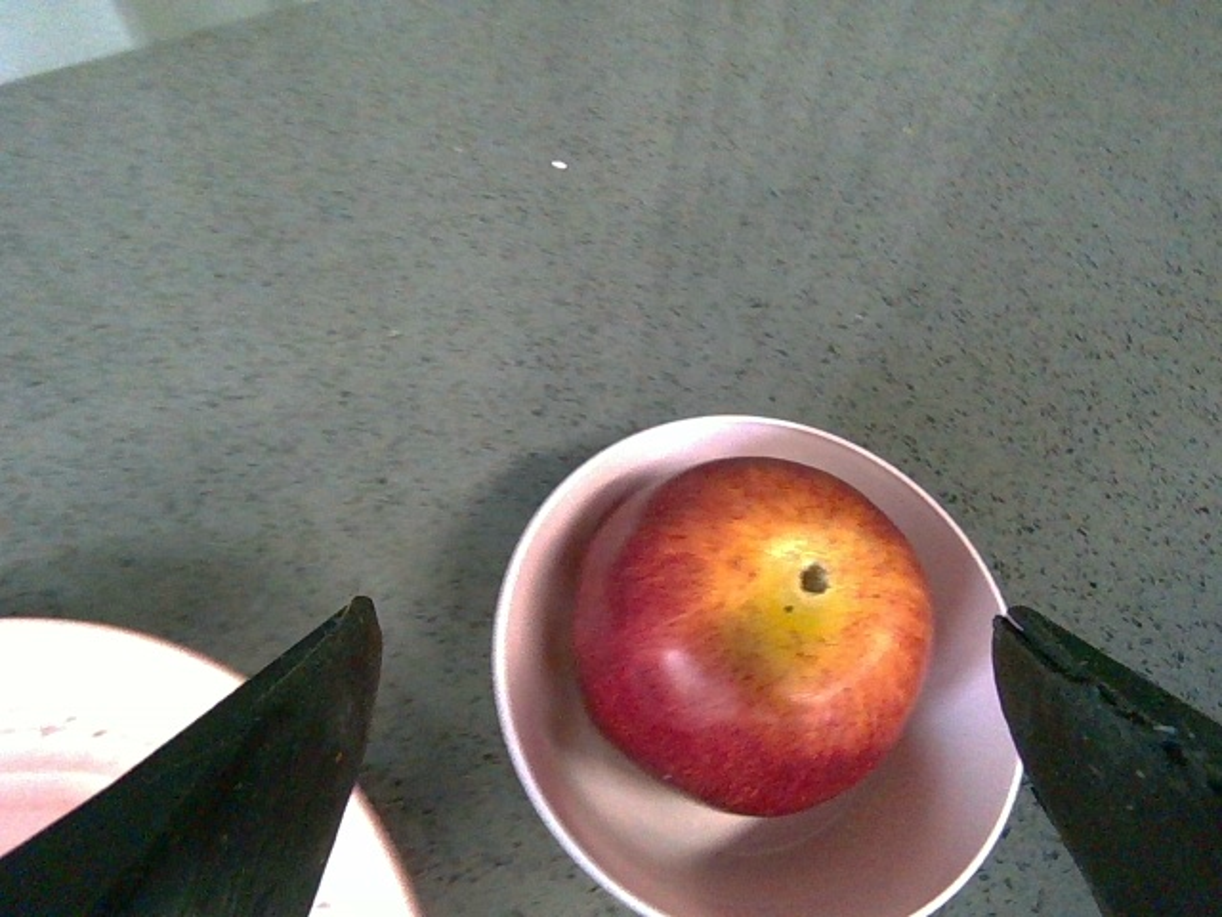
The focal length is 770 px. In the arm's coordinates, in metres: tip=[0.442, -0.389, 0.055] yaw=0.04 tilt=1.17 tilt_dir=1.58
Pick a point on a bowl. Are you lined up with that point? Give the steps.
Bowl: pixel (898, 841)
Where the gripper would land if lowered vertically: (606, 805)
Offset right in the picture ≈ 0.060 m
Offset up in the picture ≈ -0.011 m
Picture right, in the arm's axes = (cos(yaw), sin(yaw)) = (cos(0.04), sin(0.04)) = (0.999, 0.040)
Picture up, in the arm's axes = (-sin(yaw), cos(yaw)) = (-0.040, 0.999)
Move = offset right · picture right + offset up · picture up = 0.060 · (0.999, 0.040) + (-0.011) · (-0.040, 0.999) = (0.060, -0.009) m
New position = tip + move = (0.442, -0.389) + (0.060, -0.009) = (0.502, -0.398) m
Distance to move = √(0.060² + (-0.009)²) = 0.061 m
Lined up (within 0.02 m)? 0.061 ≥ 0.02, so no
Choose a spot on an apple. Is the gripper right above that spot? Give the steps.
Apple: pixel (753, 616)
Where the gripper would land if lowered vertically: (606, 805)
Offset right in the picture ≈ 0.023 m
Offset up in the picture ≈ 0.022 m
Picture right, in the arm's axes = (cos(yaw), sin(yaw)) = (cos(0.04), sin(0.04)) = (0.999, 0.040)
Picture up, in the arm's axes = (-sin(yaw), cos(yaw)) = (-0.040, 0.999)
Move = offset right · picture right + offset up · picture up = 0.023 · (0.999, 0.040) + 0.022 · (-0.040, 0.999) = (0.022, 0.023) m
New position = tip + move = (0.442, -0.389) + (0.022, 0.023) = (0.464, -0.366) m
Distance to move = √(0.022² + 0.023²) = 0.032 m
Lined up (within 0.02 m)? 0.032 ≥ 0.02, so no
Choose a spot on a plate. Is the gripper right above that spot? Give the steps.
Plate: pixel (96, 696)
Where the gripper would land if lowered vertically: (606, 805)
Offset right in the picture ≈ -0.123 m
Offset up in the picture ≈ 0.021 m
Picture right, in the arm's axes = (cos(yaw), sin(yaw)) = (cos(0.04), sin(0.04)) = (0.999, 0.040)
Picture up, in the arm's axes = (-sin(yaw), cos(yaw)) = (-0.040, 0.999)
Move = offset right · picture right + offset up · picture up = -0.123 · (0.999, 0.040) + 0.021 · (-0.040, 0.999) = (-0.124, 0.016) m
New position = tip + move = (0.442, -0.389) + (-0.124, 0.016) = (0.318, -0.373) m
Distance to move = √((-0.124)² + 0.016²) = 0.125 m
Lined up (within 0.02 m)? 0.125 ≥ 0.02, so no
